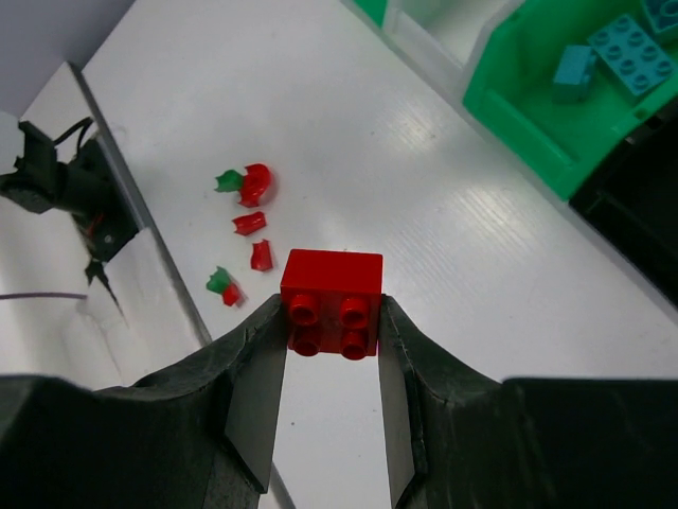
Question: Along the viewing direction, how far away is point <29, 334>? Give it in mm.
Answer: 631 mm

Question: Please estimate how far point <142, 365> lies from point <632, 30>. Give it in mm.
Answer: 586 mm

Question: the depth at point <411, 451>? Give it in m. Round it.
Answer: 0.06 m

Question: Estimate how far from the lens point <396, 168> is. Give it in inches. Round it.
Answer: 16 in

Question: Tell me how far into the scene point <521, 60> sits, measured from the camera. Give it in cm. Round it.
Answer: 32 cm

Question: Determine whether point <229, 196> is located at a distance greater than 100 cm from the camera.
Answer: no

